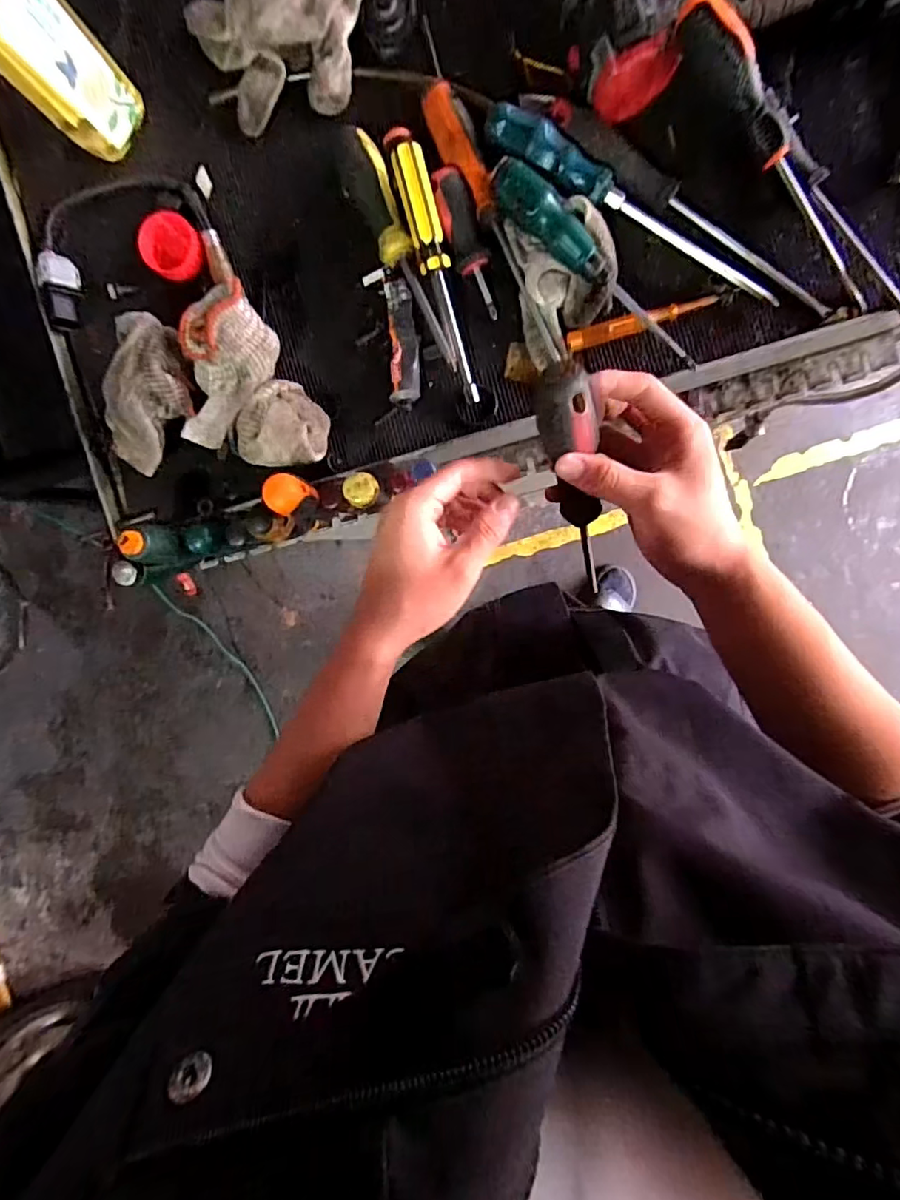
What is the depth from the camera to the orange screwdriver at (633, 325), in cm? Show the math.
Edges: (567, 346), (723, 297)
Real size parallel to the image plane ≈ 12.3 cm
Apparent size = sqrt((723 - 567)^2 + (346 - 297)^2) = 164 px
Focal length ≈ 560 px
Depth = focal length * real size / apparent size = 560 * 12.3 / 164 = 42.0 cm
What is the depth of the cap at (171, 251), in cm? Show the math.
Edges: (170, 209), (171, 283)
Real size parallel to the image plane ≈ 6.0 cm
Apparent size = sqrt((171 - 170)^2 + (283 - 209)^2) = 74 px
Depth = focal length * real size / apparent size = 560 * 6.0 / 74 = 45.4 cm
